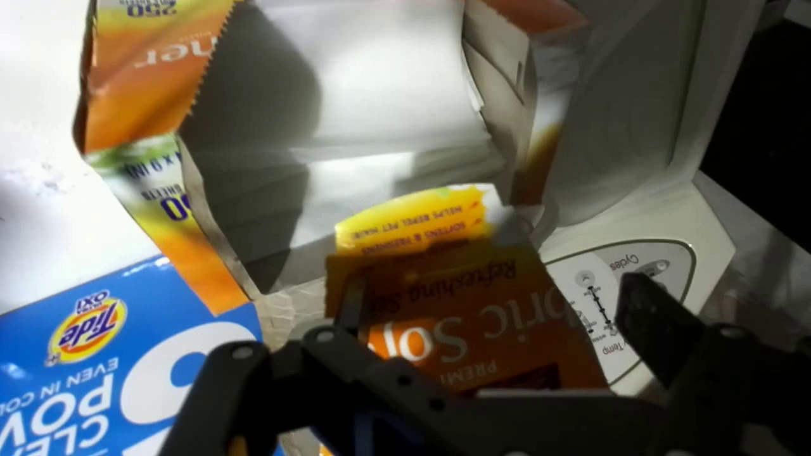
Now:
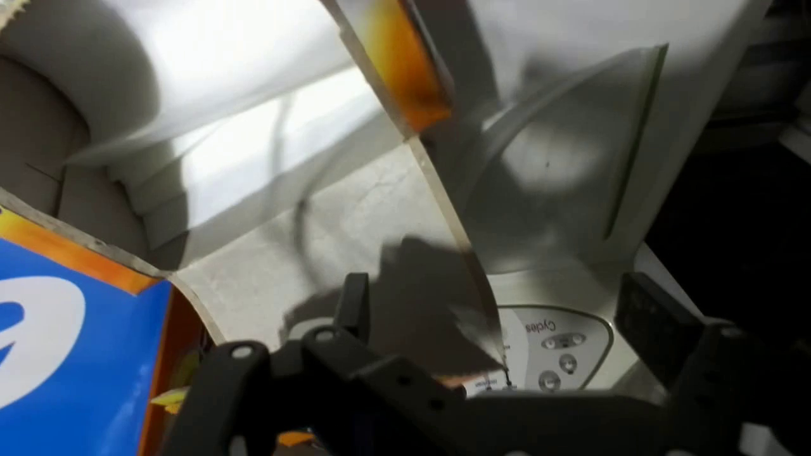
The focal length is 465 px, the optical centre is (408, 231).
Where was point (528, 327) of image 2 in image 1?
[612, 265]
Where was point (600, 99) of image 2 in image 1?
[660, 31]
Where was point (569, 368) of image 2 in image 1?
hidden
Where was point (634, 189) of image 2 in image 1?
[697, 110]
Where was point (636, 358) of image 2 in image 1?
[723, 271]
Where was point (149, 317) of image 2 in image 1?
hidden
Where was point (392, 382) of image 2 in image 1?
on the gripper
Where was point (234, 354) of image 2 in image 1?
on the gripper
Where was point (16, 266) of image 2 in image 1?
[182, 317]
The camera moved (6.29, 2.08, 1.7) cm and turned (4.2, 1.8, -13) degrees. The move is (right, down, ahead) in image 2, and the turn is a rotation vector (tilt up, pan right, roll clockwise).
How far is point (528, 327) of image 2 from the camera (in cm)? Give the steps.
In image 1: (612, 265)
Lens distortion: small
With the camera's turn undone = (612, 265) rotated by (-4.2, -1.8, 13) degrees = (581, 342)
Disparity in x = 581 − 528 = 53 px
Pixels from centre = 581 − 408 = 173 px
Depth = (focal length × move right − pixels from centre × move ahead) ÷ disparity = (465 × 6.29 − 173 × 1.7) ÷ 53 = (2924.85 − 294.1) ÷ 53 = 2630.75 ÷ 53 = 49.6 cm
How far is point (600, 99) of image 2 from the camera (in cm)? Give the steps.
In image 1: (660, 31)
Lens distortion: small
With the camera's turn undone = (660, 31) rotated by (-4.2, -1.8, 13) degrees = (669, 130)
Disparity in x = 669 − 600 = 69 px
Pixels from centre = 669 − 408 = 261 px
Depth = (focal length × move right − pixels from centre × move ahead) ÷ disparity = (465 × 6.29 − 261 × 1.7) ÷ 69 = (2924.85 − 443.7) ÷ 69 = 2481.15 ÷ 69 = 36.0 cm
